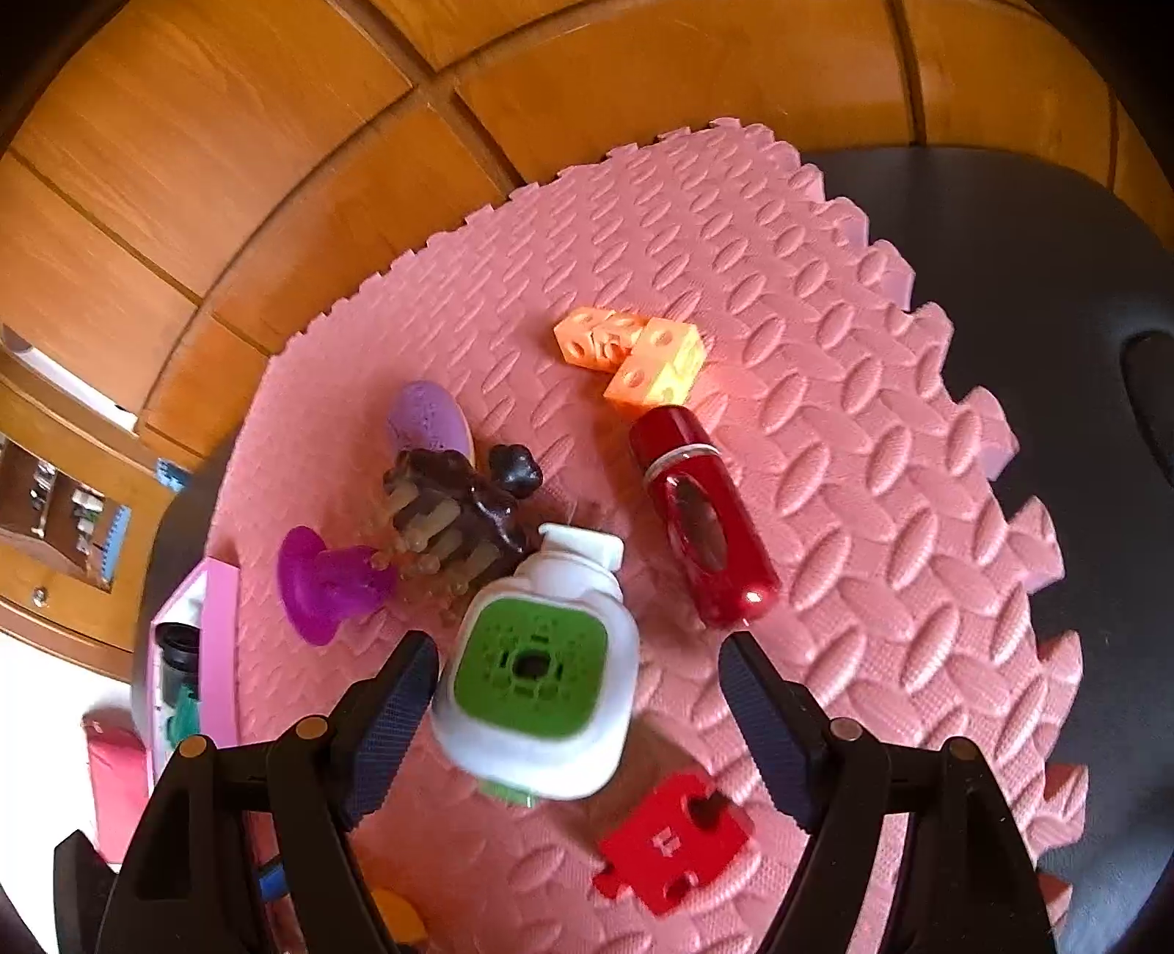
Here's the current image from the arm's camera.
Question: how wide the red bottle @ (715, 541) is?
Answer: 23 millimeters

